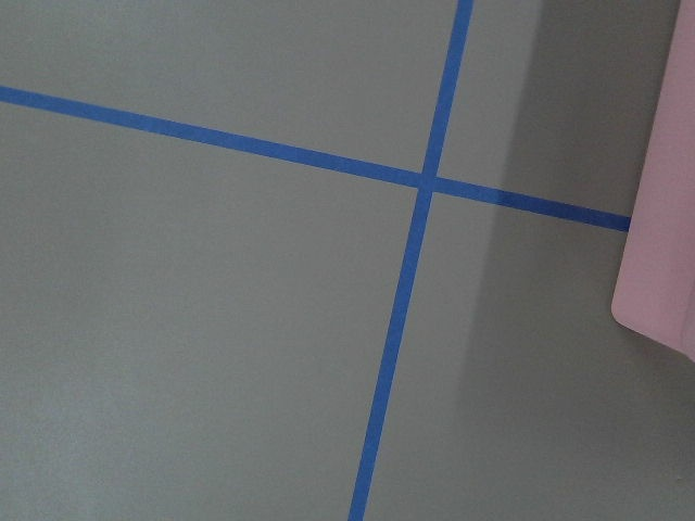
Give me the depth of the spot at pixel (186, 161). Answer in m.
0.332 metres
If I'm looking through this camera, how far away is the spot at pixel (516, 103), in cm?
32.7 centimetres
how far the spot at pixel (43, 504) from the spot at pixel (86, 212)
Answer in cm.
20.0 centimetres
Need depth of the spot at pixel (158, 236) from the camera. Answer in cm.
33.3 centimetres
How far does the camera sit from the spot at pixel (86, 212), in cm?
33.4 centimetres
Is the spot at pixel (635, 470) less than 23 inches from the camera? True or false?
true
